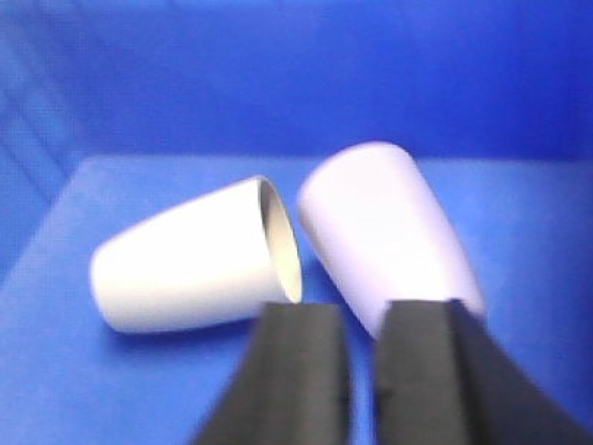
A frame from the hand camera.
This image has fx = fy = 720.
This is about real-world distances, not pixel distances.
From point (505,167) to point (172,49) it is 221 millimetres.
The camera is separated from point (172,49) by 450 millimetres.
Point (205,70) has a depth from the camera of 456 millimetres.
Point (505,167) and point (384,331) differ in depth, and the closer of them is point (384,331).
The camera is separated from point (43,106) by 505 millimetres.
